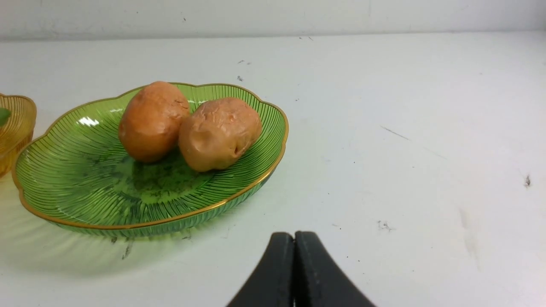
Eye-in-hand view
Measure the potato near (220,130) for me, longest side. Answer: Around 3.4 inches
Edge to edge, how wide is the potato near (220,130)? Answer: Around 2.4 inches
